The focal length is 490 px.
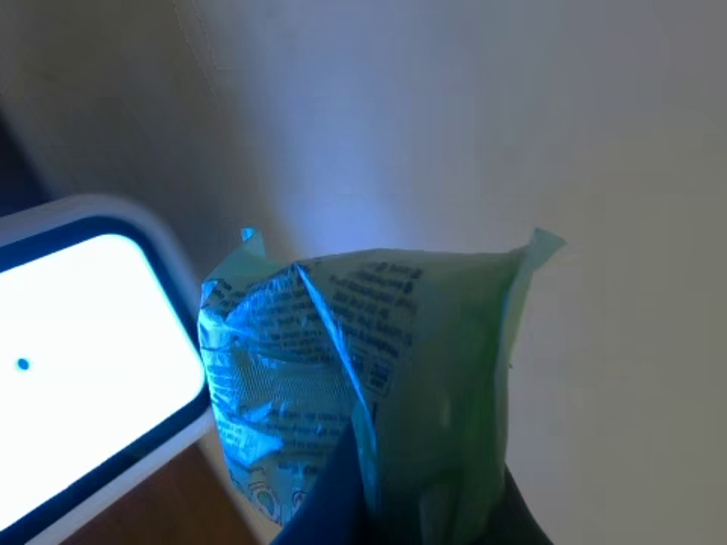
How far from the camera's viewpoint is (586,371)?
0.573ft

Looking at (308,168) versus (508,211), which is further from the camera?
(308,168)

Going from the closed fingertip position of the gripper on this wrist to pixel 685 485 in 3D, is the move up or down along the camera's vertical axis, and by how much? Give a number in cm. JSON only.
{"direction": "down", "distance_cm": 4.7}

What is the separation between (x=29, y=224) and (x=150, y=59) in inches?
3.39

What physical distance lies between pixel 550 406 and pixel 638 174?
9.4 cm

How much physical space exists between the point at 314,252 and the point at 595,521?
16.5cm

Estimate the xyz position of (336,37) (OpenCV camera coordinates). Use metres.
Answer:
(-0.009, -0.079, 0.164)

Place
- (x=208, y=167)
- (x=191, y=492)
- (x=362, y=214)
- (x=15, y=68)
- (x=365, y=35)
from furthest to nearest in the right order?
1. (x=191, y=492)
2. (x=15, y=68)
3. (x=208, y=167)
4. (x=362, y=214)
5. (x=365, y=35)

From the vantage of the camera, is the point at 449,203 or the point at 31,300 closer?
the point at 31,300

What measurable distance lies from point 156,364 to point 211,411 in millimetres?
25

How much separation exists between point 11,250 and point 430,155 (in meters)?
0.127

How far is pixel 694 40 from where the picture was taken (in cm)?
12.4

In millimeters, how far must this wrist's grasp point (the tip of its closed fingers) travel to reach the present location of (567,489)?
143

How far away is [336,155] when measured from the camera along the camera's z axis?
181mm

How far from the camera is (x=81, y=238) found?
0.155 meters

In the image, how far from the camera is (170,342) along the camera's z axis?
171 mm

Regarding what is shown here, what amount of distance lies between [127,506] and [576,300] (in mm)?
217

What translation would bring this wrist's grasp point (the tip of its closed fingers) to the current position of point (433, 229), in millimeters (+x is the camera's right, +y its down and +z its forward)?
(17, -50, 83)

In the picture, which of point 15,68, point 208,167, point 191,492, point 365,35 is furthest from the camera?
point 191,492

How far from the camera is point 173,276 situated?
0.563ft

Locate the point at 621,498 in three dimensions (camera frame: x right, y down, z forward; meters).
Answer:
(0.105, 0.092, 0.191)

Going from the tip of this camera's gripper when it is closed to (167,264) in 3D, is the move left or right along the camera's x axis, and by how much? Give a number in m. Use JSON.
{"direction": "left", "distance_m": 0.073}

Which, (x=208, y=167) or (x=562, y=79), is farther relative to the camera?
(x=208, y=167)

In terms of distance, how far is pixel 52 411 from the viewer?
14.7cm

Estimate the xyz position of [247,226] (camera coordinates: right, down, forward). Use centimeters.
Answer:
(-4.8, -1.9, 21.1)

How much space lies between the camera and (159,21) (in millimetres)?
189

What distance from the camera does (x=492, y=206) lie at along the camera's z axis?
0.165 m
